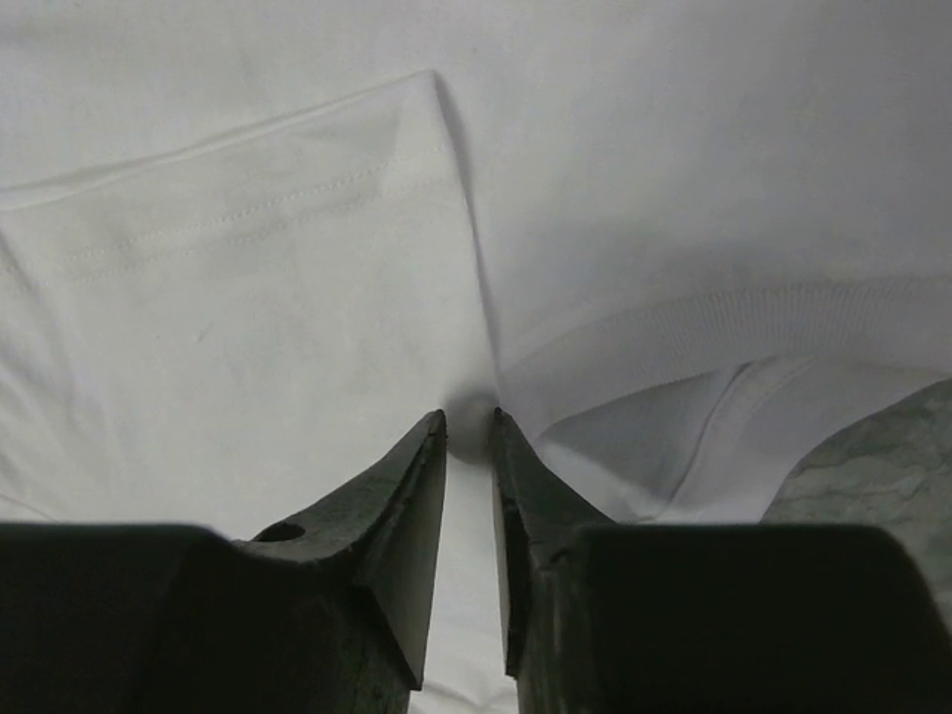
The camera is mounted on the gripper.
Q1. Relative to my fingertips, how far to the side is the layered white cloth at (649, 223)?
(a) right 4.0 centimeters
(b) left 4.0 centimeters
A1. (a)

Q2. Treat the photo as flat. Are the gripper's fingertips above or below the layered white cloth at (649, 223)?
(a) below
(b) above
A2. (a)

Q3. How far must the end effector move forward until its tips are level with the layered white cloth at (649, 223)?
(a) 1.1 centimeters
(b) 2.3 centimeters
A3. (b)

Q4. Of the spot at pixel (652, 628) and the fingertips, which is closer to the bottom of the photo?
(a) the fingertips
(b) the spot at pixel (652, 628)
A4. (b)

